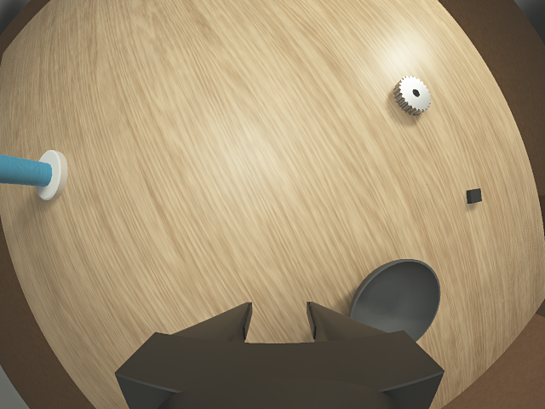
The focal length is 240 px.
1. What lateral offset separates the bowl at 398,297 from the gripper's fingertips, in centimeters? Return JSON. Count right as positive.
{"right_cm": 17.5}
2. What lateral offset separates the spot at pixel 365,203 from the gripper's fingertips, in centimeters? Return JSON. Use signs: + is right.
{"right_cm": 11.5}
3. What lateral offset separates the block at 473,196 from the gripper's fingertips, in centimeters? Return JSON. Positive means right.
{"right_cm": 32.1}
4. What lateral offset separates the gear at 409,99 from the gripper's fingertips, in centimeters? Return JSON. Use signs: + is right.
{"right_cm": 18.9}
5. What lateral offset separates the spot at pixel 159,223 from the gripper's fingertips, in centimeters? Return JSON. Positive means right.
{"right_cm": -16.2}
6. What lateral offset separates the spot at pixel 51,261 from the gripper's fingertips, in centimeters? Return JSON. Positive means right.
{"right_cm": -42.3}
